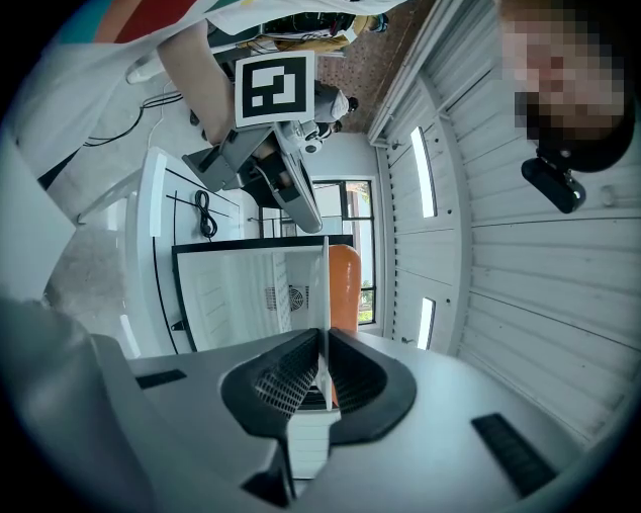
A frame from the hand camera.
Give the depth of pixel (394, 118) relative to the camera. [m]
2.31
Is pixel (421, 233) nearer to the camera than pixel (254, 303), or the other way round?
pixel (254, 303)
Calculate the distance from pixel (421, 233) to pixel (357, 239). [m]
1.53
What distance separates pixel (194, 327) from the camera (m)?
0.34
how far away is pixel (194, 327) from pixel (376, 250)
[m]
3.58
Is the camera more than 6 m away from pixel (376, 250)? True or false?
False.
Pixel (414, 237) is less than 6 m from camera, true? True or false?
True.
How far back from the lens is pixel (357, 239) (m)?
3.55
